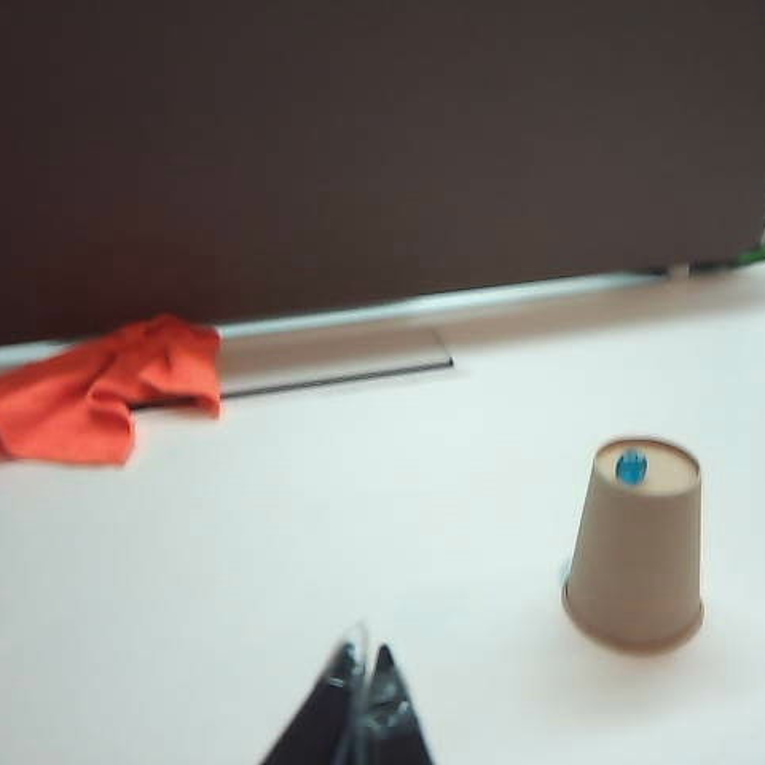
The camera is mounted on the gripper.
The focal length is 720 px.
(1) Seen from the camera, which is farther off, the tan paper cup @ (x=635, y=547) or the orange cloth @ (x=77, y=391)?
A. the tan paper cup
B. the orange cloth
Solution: B
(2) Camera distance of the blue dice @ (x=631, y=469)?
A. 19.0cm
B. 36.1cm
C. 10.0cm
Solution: B
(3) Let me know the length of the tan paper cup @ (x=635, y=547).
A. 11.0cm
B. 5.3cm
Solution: A
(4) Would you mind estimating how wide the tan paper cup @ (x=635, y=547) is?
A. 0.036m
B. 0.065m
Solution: B
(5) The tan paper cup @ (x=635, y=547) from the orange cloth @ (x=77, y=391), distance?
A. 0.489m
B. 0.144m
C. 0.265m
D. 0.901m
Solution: A
